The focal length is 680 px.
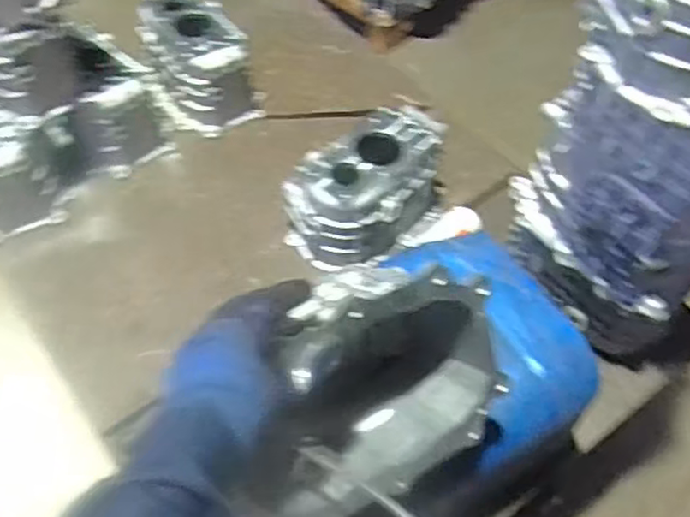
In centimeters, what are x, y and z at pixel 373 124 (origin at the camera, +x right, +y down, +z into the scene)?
(4.8, -22.3, 113.7)

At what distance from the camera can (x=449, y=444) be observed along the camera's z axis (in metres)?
0.626

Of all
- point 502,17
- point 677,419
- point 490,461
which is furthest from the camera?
point 502,17

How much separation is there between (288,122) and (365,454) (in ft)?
2.926

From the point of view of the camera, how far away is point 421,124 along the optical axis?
111.6 centimetres

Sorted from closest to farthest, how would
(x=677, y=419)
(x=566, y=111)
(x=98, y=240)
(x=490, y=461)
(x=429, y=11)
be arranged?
(x=490, y=461) < (x=566, y=111) < (x=98, y=240) < (x=677, y=419) < (x=429, y=11)

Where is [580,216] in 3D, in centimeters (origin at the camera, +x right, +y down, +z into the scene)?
(32.3, -5.8, 93.6)

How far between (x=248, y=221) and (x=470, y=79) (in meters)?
1.017

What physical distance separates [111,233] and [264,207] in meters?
0.267

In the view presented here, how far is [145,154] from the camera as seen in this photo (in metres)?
1.238

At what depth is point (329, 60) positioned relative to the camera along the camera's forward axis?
1.503 metres

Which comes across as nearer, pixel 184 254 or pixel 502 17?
pixel 184 254

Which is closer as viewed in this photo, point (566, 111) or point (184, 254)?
point (566, 111)

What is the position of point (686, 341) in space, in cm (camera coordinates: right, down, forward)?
(56.2, 13.6, 112.7)

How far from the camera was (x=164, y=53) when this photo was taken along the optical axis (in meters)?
1.285

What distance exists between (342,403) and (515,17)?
1.569 metres

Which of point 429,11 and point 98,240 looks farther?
point 429,11

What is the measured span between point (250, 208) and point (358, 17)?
137.5 cm

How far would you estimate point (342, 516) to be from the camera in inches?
22.53

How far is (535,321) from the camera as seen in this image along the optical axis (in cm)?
81.2

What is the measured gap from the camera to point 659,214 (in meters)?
0.823

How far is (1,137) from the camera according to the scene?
106.6cm

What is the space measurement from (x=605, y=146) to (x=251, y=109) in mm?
752
